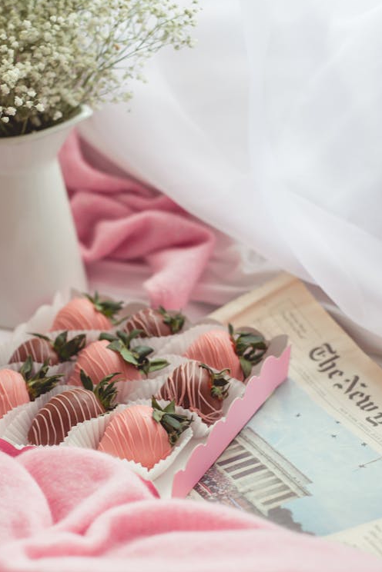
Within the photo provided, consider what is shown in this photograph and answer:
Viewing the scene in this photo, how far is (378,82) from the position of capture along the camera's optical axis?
0.85 metres

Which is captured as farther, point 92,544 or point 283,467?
point 283,467

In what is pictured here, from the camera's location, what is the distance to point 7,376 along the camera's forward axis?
0.77 meters

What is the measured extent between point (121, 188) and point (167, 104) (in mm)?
179

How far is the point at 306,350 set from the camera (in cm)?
90

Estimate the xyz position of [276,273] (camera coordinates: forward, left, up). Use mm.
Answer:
(1029, -104, 15)

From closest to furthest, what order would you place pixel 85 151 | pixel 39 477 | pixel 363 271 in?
1. pixel 39 477
2. pixel 363 271
3. pixel 85 151

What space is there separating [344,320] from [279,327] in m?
0.07

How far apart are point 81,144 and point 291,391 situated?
0.52 m

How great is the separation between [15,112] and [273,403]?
370mm

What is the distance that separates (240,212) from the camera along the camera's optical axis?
96cm

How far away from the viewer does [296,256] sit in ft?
2.84

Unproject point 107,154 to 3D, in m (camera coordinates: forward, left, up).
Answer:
(1.13, 0.11, 0.18)

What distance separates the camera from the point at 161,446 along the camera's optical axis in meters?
0.71

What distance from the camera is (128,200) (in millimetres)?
1123

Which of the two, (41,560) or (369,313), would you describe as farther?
(369,313)

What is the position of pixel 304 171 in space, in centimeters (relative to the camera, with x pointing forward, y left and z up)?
(89, -12, 12)

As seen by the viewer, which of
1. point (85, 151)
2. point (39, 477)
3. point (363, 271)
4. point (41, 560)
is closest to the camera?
point (41, 560)

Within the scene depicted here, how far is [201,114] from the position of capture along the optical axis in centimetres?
99

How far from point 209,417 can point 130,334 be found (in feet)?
0.43

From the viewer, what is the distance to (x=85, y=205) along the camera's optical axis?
112cm

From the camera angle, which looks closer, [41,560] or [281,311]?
[41,560]

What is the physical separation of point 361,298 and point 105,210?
400 mm
